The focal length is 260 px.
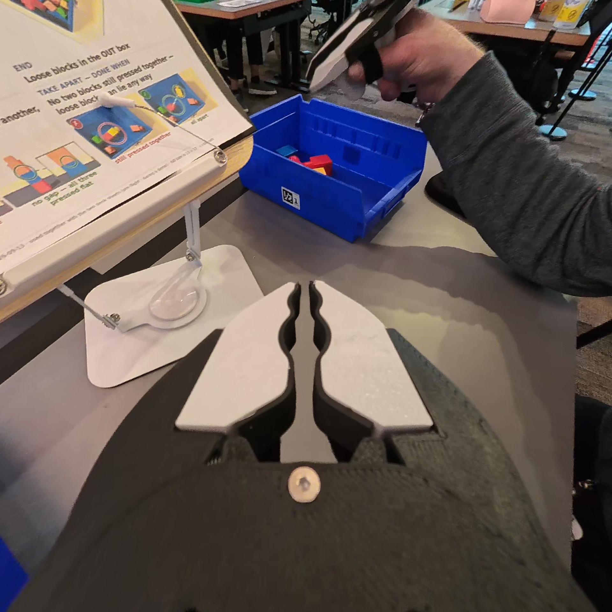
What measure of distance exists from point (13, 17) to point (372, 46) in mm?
323

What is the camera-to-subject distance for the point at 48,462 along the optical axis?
0.256 m

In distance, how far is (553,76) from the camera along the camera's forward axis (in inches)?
58.83

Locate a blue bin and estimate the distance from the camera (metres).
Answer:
(390,142), 0.468 metres

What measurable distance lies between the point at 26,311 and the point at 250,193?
391 millimetres

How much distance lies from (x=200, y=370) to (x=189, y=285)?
0.323 meters

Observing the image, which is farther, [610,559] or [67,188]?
[610,559]

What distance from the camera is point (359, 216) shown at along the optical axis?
0.373 meters

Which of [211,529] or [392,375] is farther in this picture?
[392,375]

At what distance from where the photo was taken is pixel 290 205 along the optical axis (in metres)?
0.461

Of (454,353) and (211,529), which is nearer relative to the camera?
(211,529)

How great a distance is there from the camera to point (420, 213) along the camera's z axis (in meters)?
0.475

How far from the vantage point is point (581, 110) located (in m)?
2.511

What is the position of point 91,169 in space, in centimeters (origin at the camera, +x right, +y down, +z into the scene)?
(-16.2, -10.3, 19.4)

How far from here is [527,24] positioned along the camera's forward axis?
1114 millimetres

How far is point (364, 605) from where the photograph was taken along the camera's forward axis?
0.120 ft

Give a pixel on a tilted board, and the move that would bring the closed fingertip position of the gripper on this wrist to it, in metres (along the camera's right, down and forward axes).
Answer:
(99, 109), offset (-0.163, -0.145, 0.061)

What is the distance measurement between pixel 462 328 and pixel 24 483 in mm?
509

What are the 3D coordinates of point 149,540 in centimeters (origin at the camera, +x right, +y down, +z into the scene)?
(-2.6, 3.9, 4.2)
